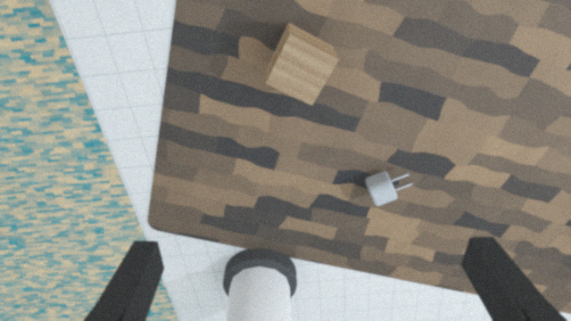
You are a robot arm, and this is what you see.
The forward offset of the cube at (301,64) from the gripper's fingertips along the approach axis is 18.6 centimetres.
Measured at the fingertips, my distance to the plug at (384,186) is 25.1 centimetres.
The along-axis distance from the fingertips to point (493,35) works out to 22.7 centimetres.
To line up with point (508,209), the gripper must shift right.
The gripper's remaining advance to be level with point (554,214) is 23.1 centimetres.
